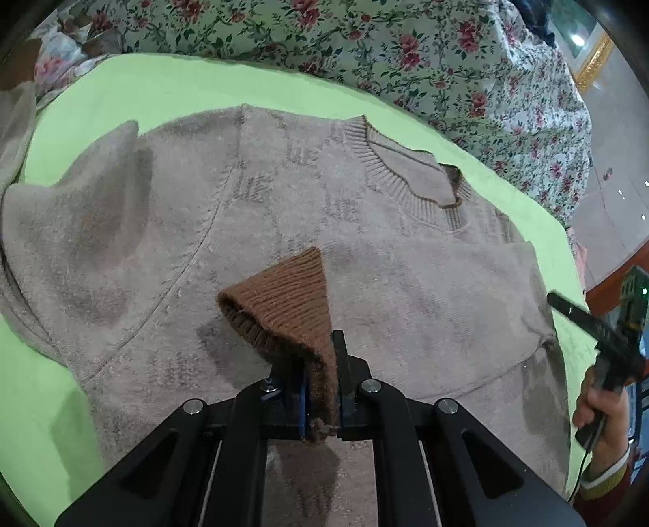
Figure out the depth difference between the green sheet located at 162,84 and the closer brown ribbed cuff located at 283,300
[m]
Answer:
0.046
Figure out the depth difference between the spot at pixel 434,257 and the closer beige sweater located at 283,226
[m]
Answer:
0.046
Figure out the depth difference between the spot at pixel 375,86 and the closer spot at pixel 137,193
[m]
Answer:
0.164
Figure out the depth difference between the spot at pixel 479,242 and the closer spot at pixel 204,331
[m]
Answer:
0.132
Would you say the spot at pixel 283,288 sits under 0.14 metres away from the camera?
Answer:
Yes.
